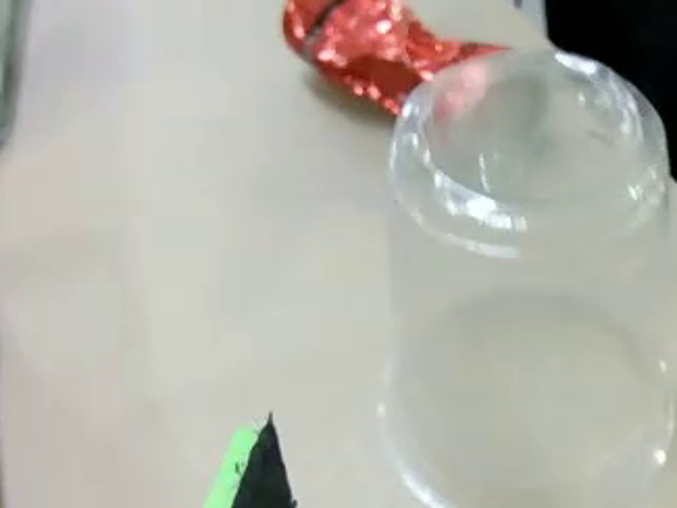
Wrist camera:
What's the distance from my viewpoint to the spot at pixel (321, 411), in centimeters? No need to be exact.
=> 24 cm from the camera.
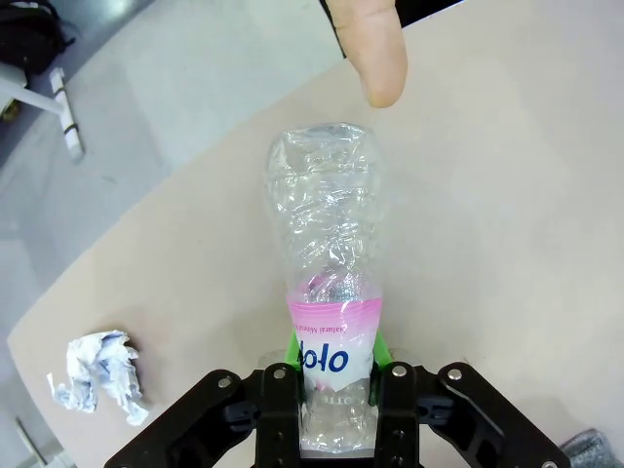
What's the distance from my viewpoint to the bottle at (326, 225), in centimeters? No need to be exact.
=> 12 cm from the camera.
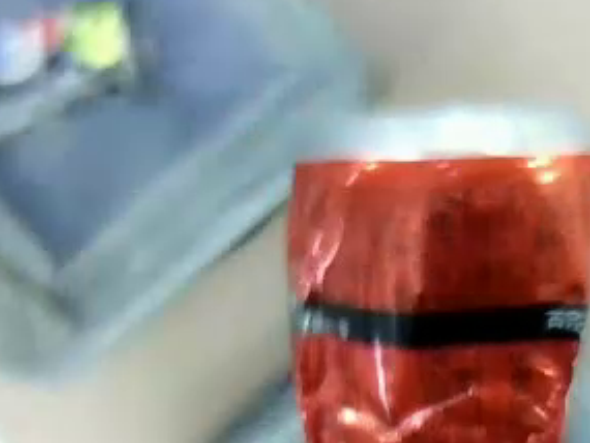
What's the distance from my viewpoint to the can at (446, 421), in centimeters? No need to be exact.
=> 10 cm from the camera.
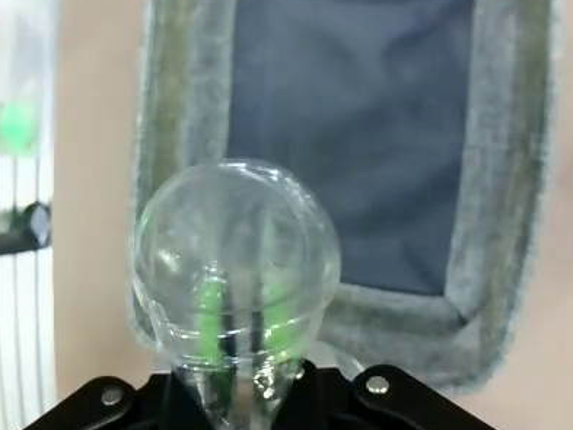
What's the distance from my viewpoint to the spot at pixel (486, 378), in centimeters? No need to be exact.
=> 28 cm from the camera.
